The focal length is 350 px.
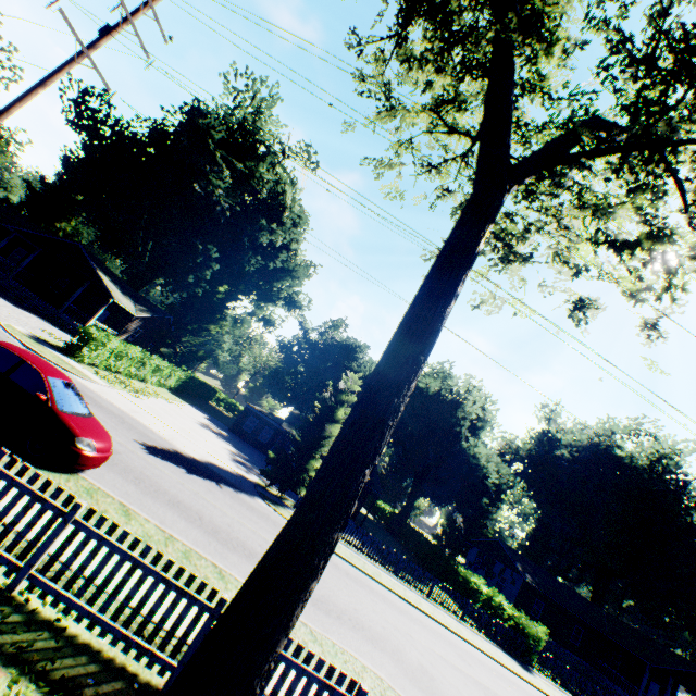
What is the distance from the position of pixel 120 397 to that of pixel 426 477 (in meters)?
36.5

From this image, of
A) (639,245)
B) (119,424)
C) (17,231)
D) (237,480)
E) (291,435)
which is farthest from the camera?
(17,231)

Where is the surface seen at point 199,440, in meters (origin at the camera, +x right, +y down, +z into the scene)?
(-9.46, 5.92, 22.17)

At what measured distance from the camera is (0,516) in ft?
16.0

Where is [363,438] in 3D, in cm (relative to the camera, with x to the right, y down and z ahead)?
(17, 98, 376)

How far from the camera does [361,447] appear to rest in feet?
12.2

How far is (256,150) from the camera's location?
37.8 m

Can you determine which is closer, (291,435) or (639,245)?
(639,245)

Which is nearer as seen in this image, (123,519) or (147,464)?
(123,519)

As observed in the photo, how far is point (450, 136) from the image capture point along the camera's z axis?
13008mm

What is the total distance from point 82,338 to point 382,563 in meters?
22.6

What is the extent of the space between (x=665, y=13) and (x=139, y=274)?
48.8 metres

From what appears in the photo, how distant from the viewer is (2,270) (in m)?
31.2

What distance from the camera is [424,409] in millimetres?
40125

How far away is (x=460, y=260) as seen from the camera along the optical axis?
4594 millimetres

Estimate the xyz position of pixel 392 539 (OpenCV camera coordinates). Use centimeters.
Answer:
(490, 2136, 3872)

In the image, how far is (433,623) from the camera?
16.9 m

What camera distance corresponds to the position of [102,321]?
113 ft

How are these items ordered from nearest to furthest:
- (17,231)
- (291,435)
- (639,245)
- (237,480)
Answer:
(639,245) → (237,480) → (291,435) → (17,231)

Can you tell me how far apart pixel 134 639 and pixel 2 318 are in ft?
72.9

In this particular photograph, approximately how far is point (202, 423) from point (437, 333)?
2991 centimetres

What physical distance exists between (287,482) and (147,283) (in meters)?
36.1

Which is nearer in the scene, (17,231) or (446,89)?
(446,89)
